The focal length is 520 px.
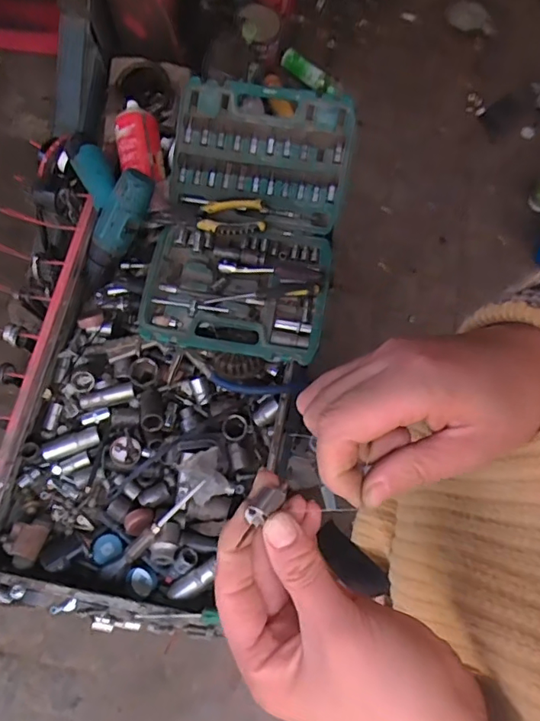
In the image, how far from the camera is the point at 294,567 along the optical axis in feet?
0.773

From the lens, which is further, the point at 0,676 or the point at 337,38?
the point at 337,38

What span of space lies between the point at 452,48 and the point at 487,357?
1.810 metres

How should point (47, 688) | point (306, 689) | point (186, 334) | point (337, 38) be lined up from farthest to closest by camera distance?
1. point (337, 38)
2. point (47, 688)
3. point (186, 334)
4. point (306, 689)

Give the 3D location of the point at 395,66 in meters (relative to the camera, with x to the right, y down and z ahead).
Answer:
(0.403, -0.943, 1.681)

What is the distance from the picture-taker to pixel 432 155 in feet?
5.136

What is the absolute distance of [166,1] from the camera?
133.9 centimetres

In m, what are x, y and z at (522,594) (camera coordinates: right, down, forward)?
(0.115, 0.106, 0.238)

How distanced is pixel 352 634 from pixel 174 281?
0.591 m

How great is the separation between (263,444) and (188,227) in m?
0.321

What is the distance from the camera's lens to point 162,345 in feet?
2.374

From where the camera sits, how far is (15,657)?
3.982 feet

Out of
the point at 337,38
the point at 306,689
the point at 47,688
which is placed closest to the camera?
the point at 306,689

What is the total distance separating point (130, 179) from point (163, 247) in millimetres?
102

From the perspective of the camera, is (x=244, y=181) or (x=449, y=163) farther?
(x=449, y=163)

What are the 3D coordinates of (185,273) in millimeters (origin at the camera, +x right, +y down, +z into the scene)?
(-116, -120, 721)

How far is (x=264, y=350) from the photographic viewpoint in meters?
0.688

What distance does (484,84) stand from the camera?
1.688m

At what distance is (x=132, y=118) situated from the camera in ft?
2.383

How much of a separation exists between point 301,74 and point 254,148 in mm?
1012

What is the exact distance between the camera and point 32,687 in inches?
46.73

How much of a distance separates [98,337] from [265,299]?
25.3 cm

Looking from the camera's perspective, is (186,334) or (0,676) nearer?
(186,334)
